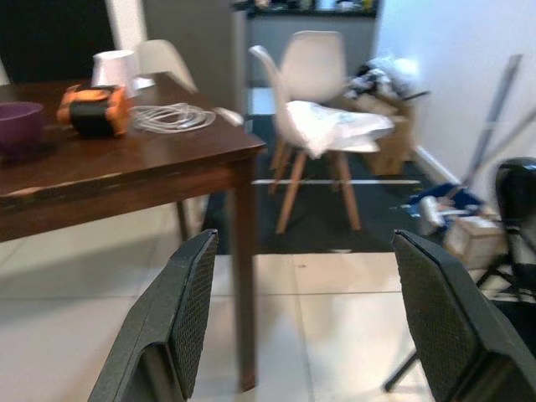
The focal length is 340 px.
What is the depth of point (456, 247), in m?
1.27
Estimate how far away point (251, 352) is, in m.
0.79
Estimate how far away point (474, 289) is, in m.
0.07
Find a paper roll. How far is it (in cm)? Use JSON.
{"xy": [114, 69], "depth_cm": 72.5}
